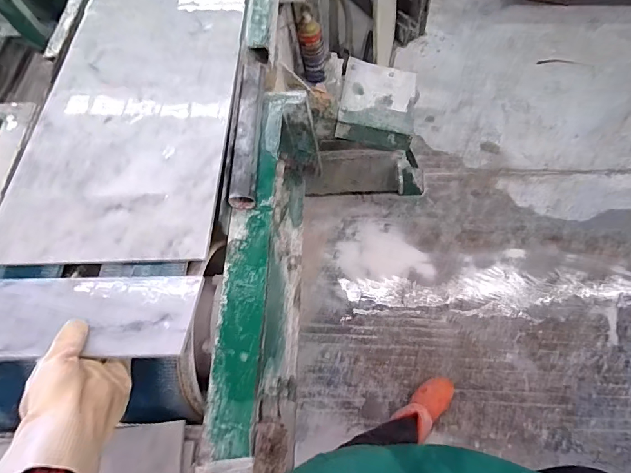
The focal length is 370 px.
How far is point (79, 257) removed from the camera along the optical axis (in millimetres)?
530

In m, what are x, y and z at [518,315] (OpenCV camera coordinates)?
(0.645, 0.251, 1.123)

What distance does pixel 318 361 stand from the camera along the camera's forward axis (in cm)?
115.0

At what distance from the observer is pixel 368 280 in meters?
1.238

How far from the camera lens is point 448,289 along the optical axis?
1193 millimetres

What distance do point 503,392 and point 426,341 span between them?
0.849 feet

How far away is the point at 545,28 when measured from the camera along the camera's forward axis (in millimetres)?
1629

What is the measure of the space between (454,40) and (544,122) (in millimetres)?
576

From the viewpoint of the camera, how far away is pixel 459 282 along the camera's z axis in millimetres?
1197

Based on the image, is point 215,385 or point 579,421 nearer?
point 215,385

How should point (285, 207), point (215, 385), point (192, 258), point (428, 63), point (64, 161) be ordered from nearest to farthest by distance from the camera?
point (215, 385) → point (192, 258) → point (64, 161) → point (285, 207) → point (428, 63)

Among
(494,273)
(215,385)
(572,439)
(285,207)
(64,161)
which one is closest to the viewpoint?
(215,385)

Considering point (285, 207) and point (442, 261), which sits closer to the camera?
point (285, 207)

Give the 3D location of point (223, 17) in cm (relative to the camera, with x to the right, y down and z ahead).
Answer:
(-16.5, -40.1, 70.6)

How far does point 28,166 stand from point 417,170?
113.3cm

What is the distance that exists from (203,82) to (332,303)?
779 millimetres

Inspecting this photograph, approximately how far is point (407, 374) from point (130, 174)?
2.977ft

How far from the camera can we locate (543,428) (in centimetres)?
98.5

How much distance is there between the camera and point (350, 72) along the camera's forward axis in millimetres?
1142

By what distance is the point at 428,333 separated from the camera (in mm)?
1142

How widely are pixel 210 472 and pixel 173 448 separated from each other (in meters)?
0.095

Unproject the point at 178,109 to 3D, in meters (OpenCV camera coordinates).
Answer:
(-0.215, -0.203, 0.628)

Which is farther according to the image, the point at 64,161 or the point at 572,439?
the point at 572,439
